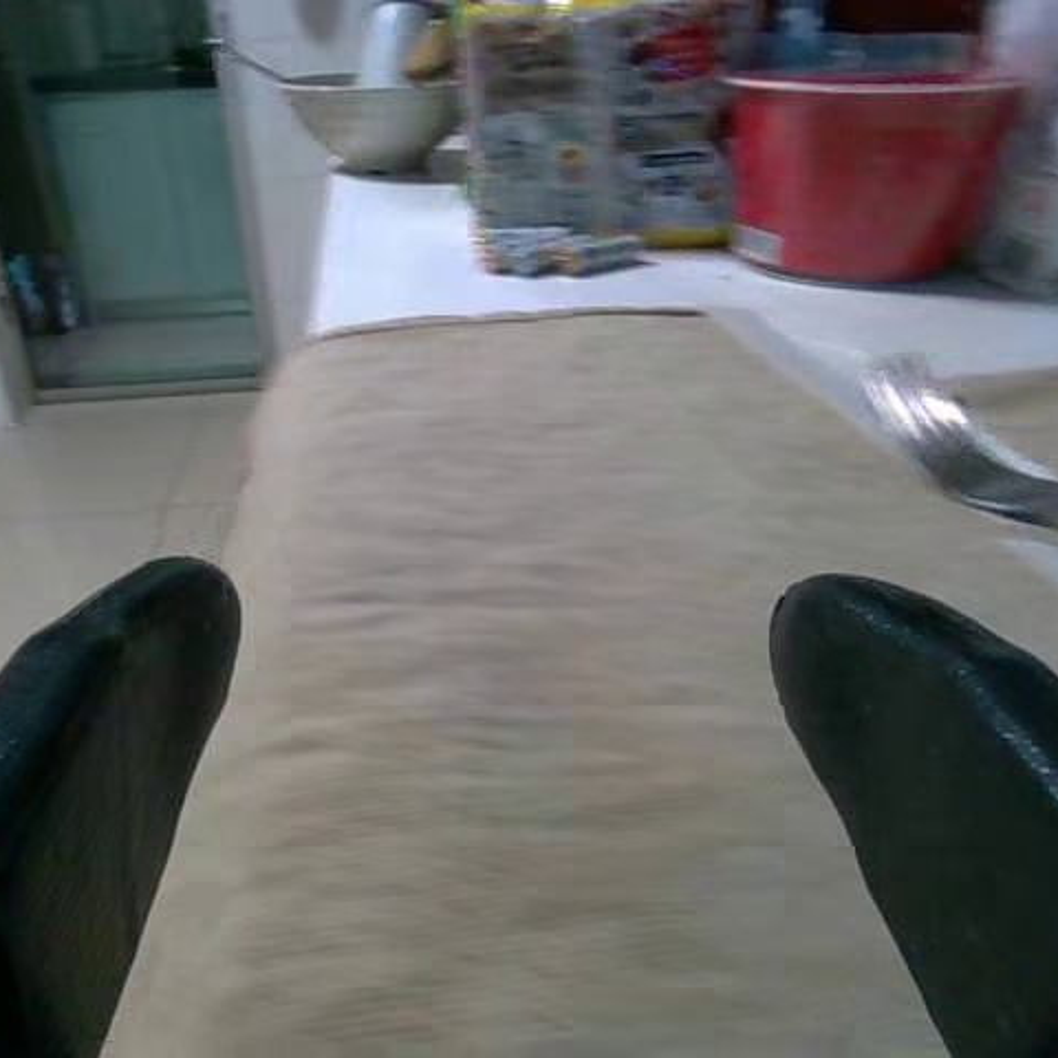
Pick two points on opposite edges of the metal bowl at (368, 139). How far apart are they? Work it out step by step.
Real size ~ 6.4 cm
Endpoints: (367, 171), (372, 88)
Size in pixels = sqrt((372 - 367)**2 + (171 - 88)**2) = 83 px
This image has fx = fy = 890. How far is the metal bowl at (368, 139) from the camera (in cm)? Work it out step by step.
Distance = focal length * real size / size in pixels = 890 * 6.4 / 83 = 68.6 cm
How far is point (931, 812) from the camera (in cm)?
7.5
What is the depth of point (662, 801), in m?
0.150
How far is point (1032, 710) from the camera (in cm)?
6.7
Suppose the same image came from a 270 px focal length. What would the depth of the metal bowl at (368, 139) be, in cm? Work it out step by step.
Distance = focal length * real size / size in pixels = 270 * 6.4 / 83 = 20.8 cm
